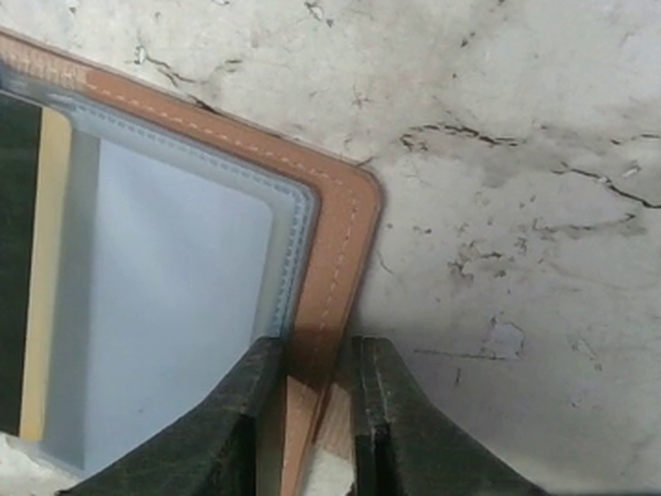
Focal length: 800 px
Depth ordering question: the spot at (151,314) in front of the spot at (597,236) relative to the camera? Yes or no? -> No.
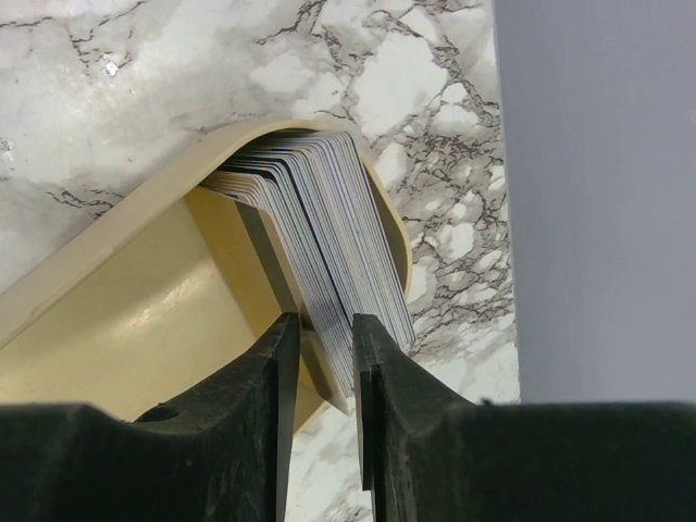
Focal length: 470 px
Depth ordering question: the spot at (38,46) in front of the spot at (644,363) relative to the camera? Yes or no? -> Yes.
